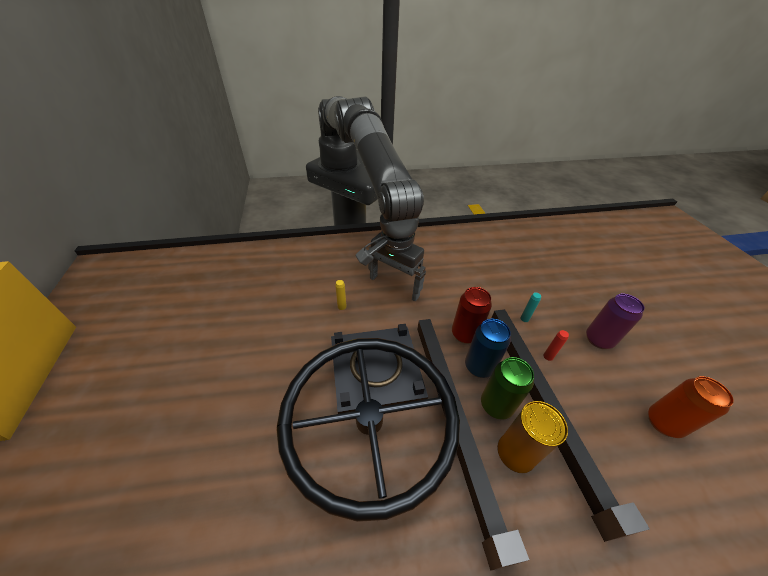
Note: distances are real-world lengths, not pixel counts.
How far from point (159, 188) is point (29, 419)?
101.3cm

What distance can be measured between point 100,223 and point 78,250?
14.3 cm

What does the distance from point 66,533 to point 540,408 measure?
671 mm

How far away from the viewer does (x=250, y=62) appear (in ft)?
7.714

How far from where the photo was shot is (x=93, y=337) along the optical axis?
2.185ft

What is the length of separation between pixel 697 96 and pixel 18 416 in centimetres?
494.1

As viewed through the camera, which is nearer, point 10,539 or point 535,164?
point 10,539

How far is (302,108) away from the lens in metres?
2.619

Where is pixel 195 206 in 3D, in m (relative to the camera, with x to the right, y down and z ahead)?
(-0.942, -0.407, 1.636)

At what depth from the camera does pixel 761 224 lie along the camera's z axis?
265.4cm

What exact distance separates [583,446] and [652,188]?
3527mm

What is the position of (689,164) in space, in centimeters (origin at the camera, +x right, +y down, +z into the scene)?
(320.2, -129.4, 343.3)

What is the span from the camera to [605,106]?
307.0cm

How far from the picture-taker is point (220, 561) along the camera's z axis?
428mm

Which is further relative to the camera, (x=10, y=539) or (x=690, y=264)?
(x=690, y=264)

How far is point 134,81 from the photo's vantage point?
1.200 m

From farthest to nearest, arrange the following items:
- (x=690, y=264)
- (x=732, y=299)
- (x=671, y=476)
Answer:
(x=690, y=264)
(x=732, y=299)
(x=671, y=476)

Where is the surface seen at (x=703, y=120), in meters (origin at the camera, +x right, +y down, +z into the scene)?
(3.286, -1.723, 3.369)

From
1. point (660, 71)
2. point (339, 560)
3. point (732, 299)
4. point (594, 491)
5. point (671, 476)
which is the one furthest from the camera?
point (660, 71)

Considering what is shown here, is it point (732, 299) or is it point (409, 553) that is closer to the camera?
point (409, 553)

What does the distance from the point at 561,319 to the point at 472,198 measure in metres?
2.263

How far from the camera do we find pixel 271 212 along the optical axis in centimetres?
256.5

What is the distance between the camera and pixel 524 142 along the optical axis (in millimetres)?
3177
